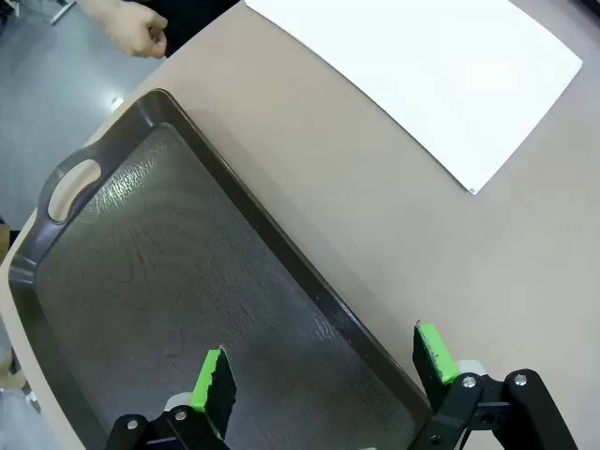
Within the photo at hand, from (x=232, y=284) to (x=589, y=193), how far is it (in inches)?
11.96

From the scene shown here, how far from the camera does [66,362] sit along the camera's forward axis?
26.2 centimetres

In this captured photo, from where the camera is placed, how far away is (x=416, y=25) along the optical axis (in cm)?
25.8

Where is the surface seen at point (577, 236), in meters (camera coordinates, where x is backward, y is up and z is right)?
(-0.207, -0.006, 0.223)

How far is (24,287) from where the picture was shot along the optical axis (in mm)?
276

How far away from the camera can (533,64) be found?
234 millimetres

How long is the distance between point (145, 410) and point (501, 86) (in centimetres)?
41.0

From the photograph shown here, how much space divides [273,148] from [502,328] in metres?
0.223

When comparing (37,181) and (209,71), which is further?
(37,181)

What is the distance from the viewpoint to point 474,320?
21.5 centimetres

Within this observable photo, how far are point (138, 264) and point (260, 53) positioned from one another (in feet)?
0.705

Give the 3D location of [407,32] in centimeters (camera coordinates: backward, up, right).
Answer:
(-25.9, 17.7, 9.7)

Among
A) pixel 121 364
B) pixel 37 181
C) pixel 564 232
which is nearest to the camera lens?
pixel 564 232

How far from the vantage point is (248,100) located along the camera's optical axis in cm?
27.3

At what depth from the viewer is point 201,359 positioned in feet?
0.785

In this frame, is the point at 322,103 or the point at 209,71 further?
the point at 209,71

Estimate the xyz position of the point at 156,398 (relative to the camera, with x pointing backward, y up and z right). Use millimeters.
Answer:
(-240, -140, -119)

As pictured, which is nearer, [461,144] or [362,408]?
[362,408]

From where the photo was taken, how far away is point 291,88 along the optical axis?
0.880 feet

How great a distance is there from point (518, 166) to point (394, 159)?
0.339ft

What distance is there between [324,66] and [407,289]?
0.634ft

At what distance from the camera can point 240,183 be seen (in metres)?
0.246

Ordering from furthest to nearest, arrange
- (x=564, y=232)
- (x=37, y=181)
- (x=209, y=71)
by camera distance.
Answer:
(x=37, y=181) > (x=209, y=71) > (x=564, y=232)
